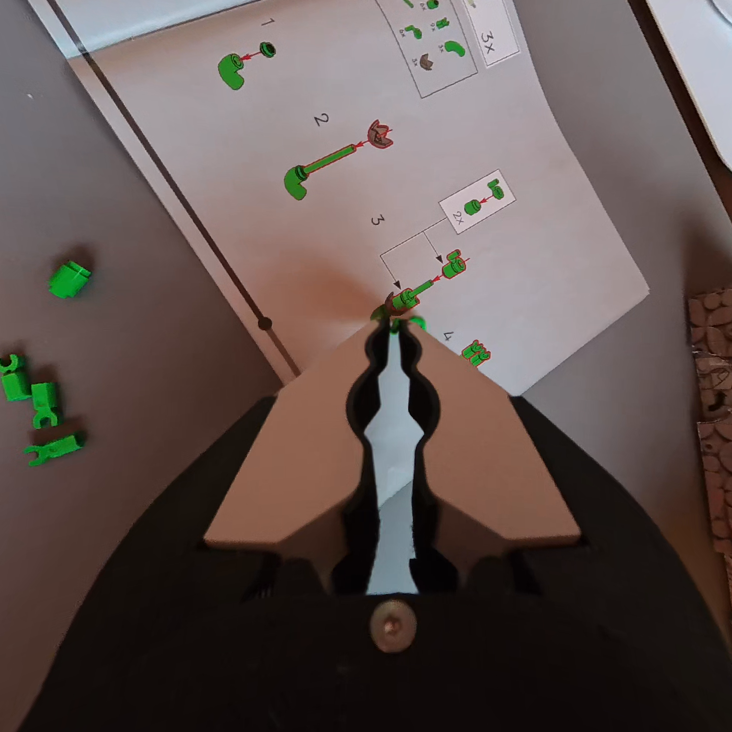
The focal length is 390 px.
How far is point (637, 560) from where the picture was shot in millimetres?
58

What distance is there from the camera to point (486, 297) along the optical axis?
0.168 metres

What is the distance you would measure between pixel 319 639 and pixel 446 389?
6.0 centimetres

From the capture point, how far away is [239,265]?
0.149m

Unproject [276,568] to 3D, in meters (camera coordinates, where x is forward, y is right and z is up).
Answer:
(0.064, -0.013, -0.032)

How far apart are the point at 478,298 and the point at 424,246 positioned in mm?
33

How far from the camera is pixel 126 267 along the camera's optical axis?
142 mm

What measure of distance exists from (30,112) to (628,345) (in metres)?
0.257

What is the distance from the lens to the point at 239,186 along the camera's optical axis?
0.148 m

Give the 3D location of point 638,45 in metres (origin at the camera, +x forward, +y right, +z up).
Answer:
(0.192, 0.149, 0.174)

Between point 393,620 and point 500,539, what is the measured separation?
0.022 m

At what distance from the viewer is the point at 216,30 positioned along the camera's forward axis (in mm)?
146

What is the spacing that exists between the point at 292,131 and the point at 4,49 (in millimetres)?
93

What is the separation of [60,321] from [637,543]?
169 millimetres

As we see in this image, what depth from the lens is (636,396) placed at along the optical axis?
18.1cm

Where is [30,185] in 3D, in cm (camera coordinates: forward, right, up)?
(13.8, -10.9, 6.0)

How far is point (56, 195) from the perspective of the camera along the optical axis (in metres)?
0.139

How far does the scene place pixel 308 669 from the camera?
0.048m
